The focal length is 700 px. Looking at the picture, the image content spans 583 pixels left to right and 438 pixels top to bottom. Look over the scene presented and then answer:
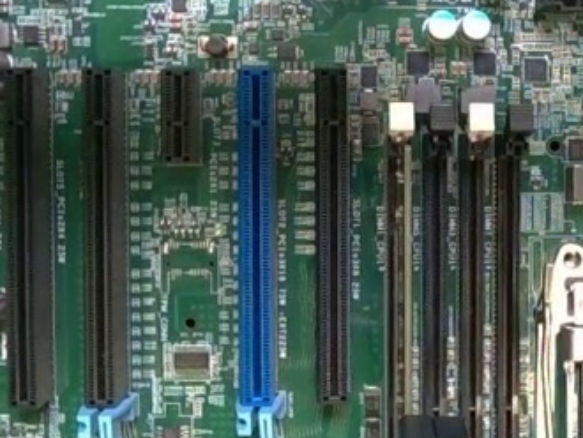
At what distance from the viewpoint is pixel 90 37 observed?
198 mm

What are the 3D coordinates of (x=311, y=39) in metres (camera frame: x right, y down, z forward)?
(0.006, -0.050, 0.194)

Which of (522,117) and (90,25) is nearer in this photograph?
(522,117)

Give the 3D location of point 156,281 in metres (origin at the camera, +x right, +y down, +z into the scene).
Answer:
(-0.037, 0.017, 0.201)

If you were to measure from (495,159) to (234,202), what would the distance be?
74 mm

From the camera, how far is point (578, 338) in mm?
190

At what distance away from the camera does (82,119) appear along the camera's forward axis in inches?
7.87

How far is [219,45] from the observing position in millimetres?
193

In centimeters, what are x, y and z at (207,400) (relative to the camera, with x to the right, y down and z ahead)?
(-2.3, 5.1, 20.3)

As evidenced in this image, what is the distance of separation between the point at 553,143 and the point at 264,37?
0.087 m

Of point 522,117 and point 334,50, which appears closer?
point 522,117

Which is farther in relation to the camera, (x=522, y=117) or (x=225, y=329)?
(x=225, y=329)

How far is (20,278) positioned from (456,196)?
4.76 inches

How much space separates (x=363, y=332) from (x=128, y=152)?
3.26 inches

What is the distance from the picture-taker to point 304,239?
0.198 metres

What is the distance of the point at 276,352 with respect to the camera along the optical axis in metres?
0.199

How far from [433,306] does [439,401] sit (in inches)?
1.07

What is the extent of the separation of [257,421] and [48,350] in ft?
0.198

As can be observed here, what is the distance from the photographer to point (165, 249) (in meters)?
0.201

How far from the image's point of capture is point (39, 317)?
200mm

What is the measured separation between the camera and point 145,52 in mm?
197
